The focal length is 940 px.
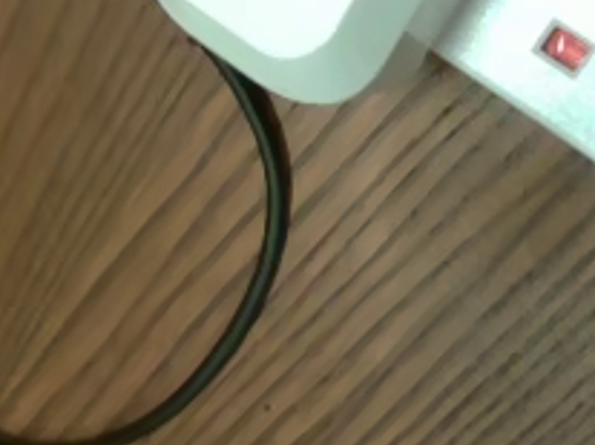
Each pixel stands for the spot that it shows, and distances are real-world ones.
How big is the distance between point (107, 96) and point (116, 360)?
0.070 m

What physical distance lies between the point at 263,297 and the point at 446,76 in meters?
0.068

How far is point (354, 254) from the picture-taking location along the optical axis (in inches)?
8.47

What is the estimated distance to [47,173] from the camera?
246 mm

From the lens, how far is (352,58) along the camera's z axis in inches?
5.79

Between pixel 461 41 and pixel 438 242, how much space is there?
0.052 meters

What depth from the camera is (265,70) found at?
150 mm

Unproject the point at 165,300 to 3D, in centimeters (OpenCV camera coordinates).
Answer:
(-3.4, 2.0, 23.8)

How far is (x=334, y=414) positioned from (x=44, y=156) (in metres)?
0.101

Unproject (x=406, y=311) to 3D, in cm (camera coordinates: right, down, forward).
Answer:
(2.4, 2.0, 21.3)

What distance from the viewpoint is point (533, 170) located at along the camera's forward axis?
0.196m

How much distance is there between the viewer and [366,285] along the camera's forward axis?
0.215 meters

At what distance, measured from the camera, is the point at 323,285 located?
22.0 centimetres

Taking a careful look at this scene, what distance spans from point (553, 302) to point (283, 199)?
6.4 centimetres

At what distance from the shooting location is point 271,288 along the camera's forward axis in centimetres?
22.6

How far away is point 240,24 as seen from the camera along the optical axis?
0.486ft

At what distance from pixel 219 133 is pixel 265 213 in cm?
2.2

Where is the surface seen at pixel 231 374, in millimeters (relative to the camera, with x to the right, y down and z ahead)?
(-17, 39, 236)
